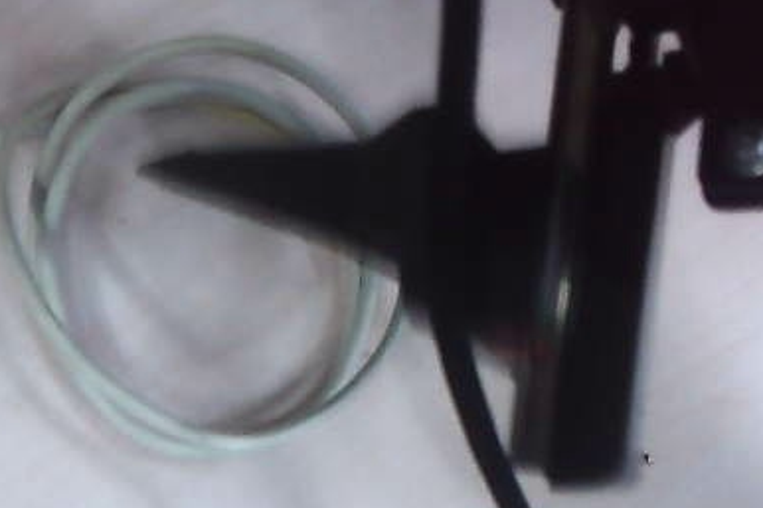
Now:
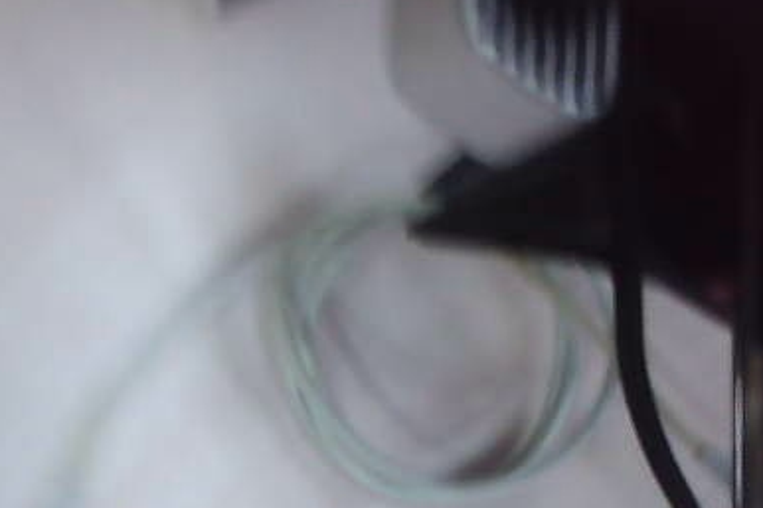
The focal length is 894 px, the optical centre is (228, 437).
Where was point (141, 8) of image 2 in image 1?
out of view
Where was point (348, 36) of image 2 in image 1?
out of view
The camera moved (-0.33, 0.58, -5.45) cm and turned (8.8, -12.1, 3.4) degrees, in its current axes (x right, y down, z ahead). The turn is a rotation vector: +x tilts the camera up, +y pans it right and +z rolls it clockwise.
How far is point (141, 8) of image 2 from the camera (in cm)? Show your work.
In image 1: out of view, so can't triangulate
Depth by eye: about 24.2 cm
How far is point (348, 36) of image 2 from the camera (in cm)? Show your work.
In image 1: out of view, so can't triangulate
Depth by eye: about 25.1 cm
